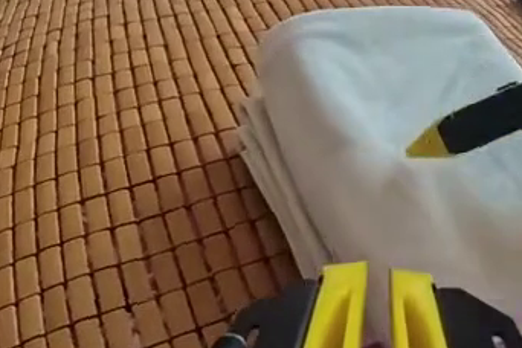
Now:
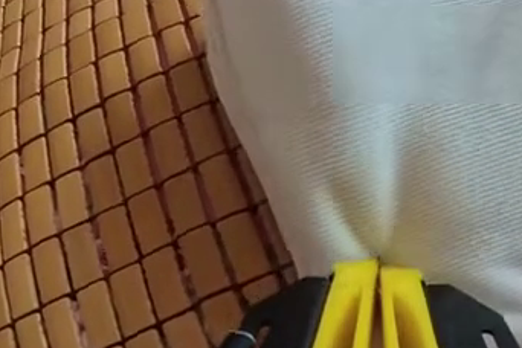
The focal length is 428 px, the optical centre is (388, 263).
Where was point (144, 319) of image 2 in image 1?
[186, 325]
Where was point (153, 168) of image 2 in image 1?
[195, 229]
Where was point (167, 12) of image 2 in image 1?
[201, 124]
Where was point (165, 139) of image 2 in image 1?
[205, 211]
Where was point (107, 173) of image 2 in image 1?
[158, 228]
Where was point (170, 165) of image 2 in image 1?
[209, 228]
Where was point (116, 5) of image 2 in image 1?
[159, 110]
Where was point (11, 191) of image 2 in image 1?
[74, 231]
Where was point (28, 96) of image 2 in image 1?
[88, 164]
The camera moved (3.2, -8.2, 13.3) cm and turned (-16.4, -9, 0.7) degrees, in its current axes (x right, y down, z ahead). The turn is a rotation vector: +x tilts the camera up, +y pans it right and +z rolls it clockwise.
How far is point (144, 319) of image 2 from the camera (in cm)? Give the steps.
In image 1: (186, 325)
Lens distortion: too large to triangulate
Depth by eye: about 23.6 cm
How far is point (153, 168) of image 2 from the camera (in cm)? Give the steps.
In image 1: (195, 229)
Lens distortion: too large to triangulate
Depth by eye: about 26.1 cm
